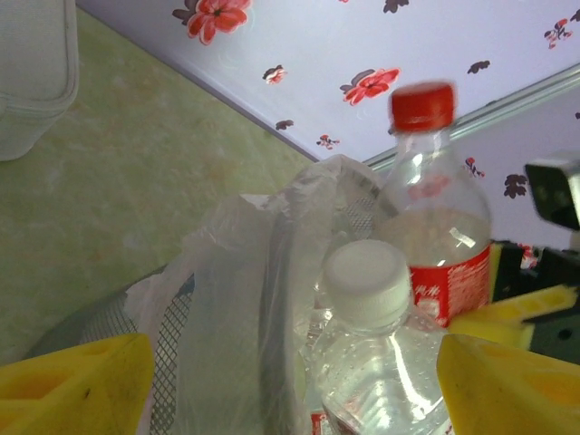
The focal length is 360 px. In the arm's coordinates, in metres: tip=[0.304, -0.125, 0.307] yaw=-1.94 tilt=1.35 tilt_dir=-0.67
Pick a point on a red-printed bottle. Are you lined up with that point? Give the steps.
Red-printed bottle: at (431, 212)
Spot straight below the gripper: left of the picture
Error right in the picture ≈ 0.081 m
Error up in the picture ≈ 0.082 m
Picture right, in the arm's axes = (cos(yaw), sin(yaw)) = (cos(-1.94), sin(-1.94)) = (-0.361, -0.933)
Picture up, in the arm's axes = (-sin(yaw), cos(yaw)) = (0.933, -0.361)
Move = error right × picture right + error up × picture up = 0.081 × (-0.361, -0.933) + 0.082 × (0.933, -0.361) = (0.047, -0.105) m
Goal = tip + move = (0.304, -0.125) + (0.047, -0.105) = (0.351, -0.230) m
Length of the move = √(0.047² + (-0.105)²) = 0.115 m
Lined up (within 0.02 m)? 0.115 ≥ 0.02, so no
